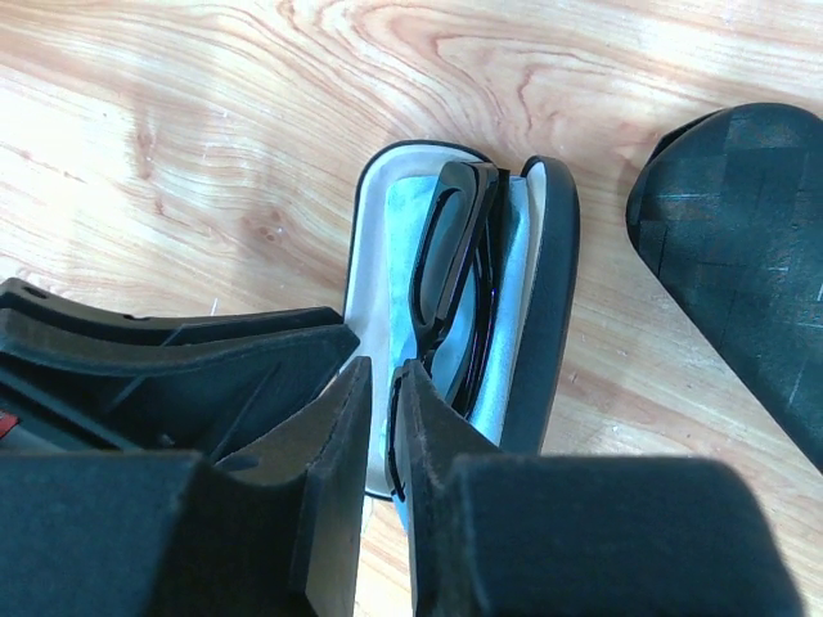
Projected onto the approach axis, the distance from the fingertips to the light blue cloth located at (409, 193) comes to 8 centimeters.
